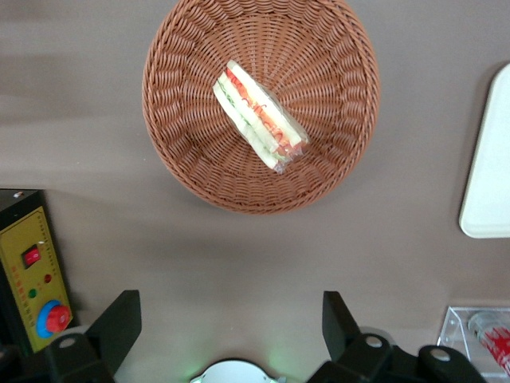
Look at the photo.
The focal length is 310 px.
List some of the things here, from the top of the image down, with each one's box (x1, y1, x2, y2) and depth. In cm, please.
1. brown wicker basket: [143, 0, 379, 214], 39.5 cm
2. wrapped sandwich: [213, 61, 309, 174], 33.2 cm
3. white plastic tray: [460, 65, 510, 238], 49.0 cm
4. yellow black control box: [0, 189, 73, 355], 47.1 cm
5. white plastic tray: [437, 306, 510, 383], 57.8 cm
6. white round object: [55, 325, 90, 339], 58.7 cm

